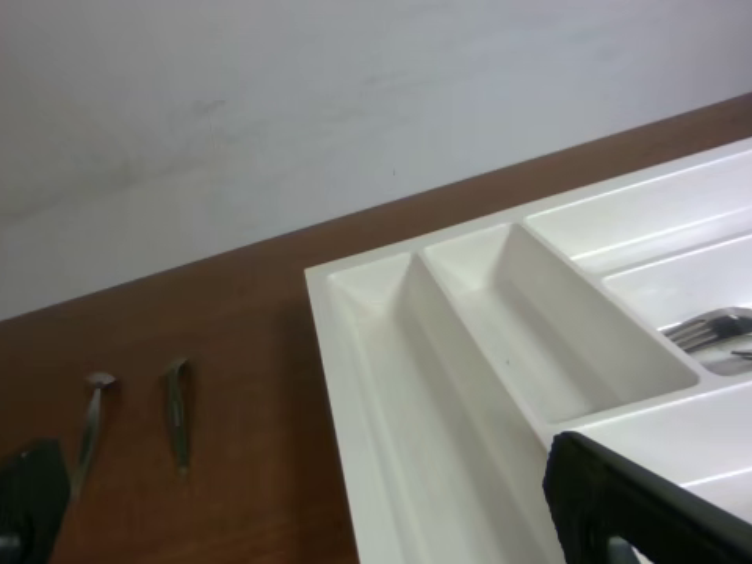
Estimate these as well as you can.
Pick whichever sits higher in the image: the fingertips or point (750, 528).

the fingertips

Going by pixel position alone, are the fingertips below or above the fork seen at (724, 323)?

below

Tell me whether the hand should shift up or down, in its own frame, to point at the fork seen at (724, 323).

down

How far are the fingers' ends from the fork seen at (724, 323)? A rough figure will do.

34 cm

